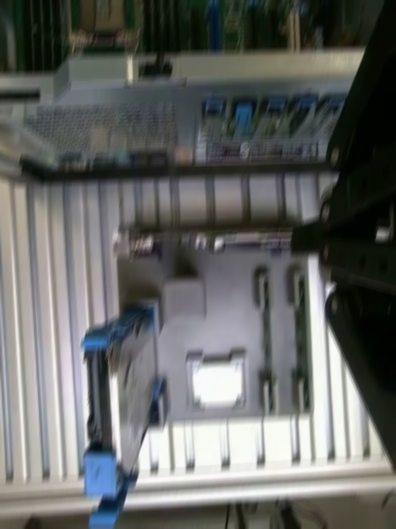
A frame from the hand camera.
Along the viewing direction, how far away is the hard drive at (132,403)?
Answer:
Close to 24.2 centimeters.
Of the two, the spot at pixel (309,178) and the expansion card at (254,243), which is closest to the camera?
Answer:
Pretty sure it's the expansion card at (254,243).
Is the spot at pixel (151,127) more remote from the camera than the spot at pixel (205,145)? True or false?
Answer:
False.
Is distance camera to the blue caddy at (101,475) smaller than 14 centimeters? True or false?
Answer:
False.
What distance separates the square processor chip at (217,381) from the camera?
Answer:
Around 33.9 centimeters.
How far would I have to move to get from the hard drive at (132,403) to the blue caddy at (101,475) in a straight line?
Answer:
approx 5.3 centimeters
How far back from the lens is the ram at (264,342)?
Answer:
Maybe 35.2 centimeters.
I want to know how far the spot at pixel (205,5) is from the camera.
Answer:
It's roughly 33.8 centimeters from the lens.
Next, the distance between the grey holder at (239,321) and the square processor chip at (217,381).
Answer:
6.7 centimeters or so.
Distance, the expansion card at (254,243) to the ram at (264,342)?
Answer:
I'd say 12.7 centimeters.
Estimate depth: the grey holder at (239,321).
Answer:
About 35.2 centimeters.
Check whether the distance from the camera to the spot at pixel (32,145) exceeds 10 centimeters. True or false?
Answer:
True.
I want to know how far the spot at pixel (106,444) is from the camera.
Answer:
Maybe 20.3 centimeters.
